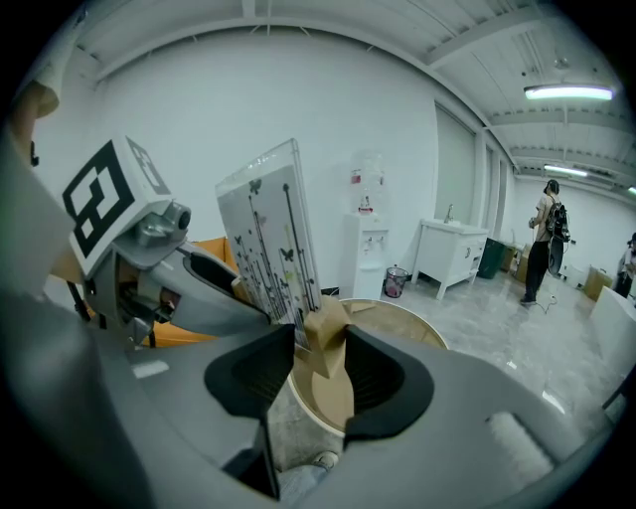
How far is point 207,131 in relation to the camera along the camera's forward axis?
30.37 inches

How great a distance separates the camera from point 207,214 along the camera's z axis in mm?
959

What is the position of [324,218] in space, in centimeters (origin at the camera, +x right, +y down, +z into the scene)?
(3.3, -27.9, 120.2)

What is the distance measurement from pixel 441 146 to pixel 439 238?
3.973ft

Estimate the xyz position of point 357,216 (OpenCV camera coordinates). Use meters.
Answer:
(0.256, -0.252, 1.009)

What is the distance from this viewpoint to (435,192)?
55.60 inches

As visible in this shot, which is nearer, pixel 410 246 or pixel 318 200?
pixel 318 200

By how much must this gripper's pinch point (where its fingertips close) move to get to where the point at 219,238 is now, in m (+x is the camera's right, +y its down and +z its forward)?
(-0.722, -0.155, 0.847)

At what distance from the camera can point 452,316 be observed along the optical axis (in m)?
1.02

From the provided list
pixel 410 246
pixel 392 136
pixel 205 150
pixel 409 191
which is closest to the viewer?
pixel 205 150

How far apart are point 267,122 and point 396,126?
1157 mm

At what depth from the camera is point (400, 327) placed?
0.62 metres

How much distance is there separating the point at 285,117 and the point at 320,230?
0.94 metres

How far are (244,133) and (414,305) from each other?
2043mm

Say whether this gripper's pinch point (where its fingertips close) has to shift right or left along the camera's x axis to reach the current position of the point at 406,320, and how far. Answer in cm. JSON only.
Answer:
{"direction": "right", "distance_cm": 40.9}

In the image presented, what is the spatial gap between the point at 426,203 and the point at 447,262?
2.255 feet

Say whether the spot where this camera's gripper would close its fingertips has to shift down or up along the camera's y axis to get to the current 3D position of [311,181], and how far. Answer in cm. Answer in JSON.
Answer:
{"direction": "up", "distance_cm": 60.3}

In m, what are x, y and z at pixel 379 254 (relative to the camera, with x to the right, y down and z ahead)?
(0.450, 0.013, 1.101)

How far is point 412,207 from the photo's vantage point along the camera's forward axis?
4.524 feet

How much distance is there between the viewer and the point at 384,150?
3.735ft

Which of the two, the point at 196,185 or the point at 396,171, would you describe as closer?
the point at 196,185

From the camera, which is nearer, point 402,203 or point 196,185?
point 196,185

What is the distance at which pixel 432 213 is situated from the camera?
1481mm

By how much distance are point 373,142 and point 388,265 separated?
1.21 metres

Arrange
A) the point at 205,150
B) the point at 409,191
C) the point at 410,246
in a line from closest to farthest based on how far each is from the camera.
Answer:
the point at 205,150 < the point at 409,191 < the point at 410,246

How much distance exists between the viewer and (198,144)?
783mm

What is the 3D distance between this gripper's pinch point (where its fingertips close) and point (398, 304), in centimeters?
146.5
